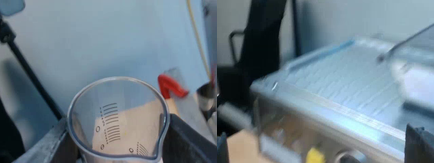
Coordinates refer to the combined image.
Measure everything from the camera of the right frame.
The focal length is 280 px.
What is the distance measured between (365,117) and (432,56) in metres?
0.122

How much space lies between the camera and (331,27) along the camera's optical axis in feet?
4.914

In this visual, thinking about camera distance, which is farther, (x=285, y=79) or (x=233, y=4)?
(x=233, y=4)

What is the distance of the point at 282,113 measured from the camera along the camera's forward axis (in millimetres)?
306

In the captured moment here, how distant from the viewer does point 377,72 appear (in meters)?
0.365

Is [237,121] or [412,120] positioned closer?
[412,120]

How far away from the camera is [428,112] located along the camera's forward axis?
0.260 metres

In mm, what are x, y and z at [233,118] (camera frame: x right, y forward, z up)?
(-273, 825, -110)

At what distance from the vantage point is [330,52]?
424mm

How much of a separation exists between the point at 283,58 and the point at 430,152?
171.0 cm

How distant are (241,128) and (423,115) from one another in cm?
63.7

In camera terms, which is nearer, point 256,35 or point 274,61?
point 256,35

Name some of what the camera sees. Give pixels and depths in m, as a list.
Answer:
- espresso machine (347,89): 0.324 m

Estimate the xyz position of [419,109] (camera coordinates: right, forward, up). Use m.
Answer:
(0.086, 0.265, -0.026)

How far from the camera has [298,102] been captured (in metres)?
0.294

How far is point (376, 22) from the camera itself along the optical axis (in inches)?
51.70

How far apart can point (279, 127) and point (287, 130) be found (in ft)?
0.043

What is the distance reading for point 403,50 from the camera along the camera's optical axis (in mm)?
272
